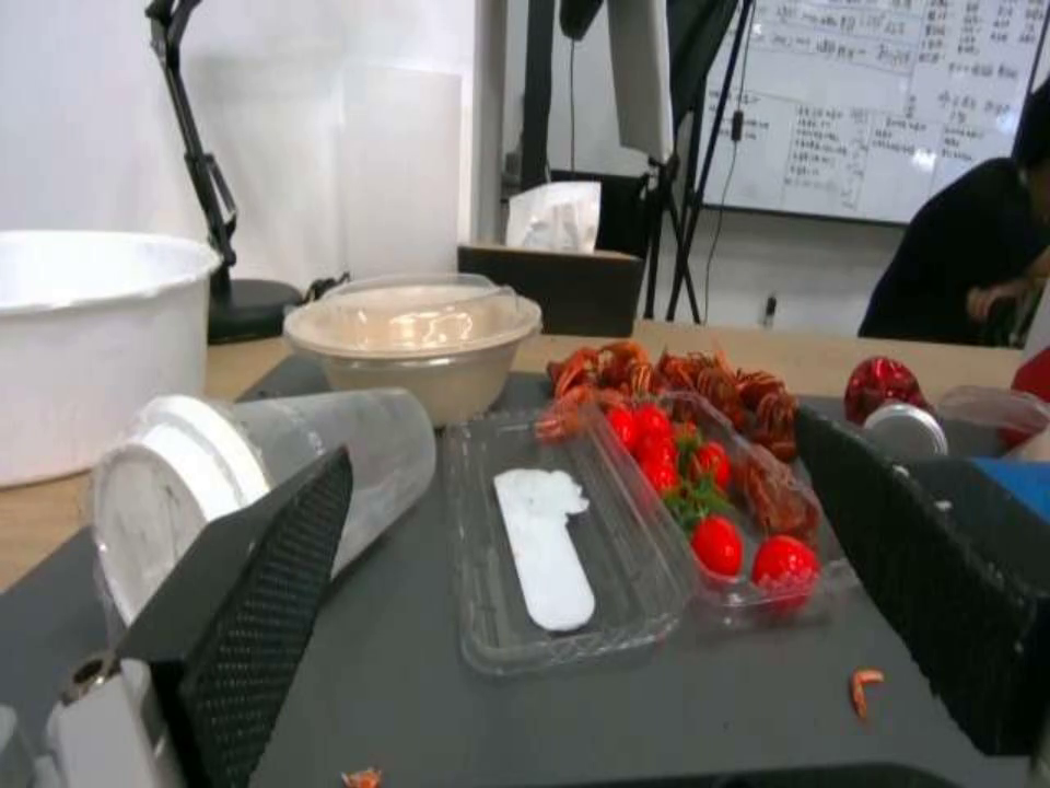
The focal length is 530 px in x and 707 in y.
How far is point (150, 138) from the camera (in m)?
0.71
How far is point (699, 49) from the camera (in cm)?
122.5
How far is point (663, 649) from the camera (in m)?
0.25
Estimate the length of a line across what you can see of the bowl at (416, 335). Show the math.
Real span ≈ 16.2 cm
Edge pixels: (321, 300), (509, 370)
Span in the image = √((509 − 321)² + (370 − 300)²) = 201 px
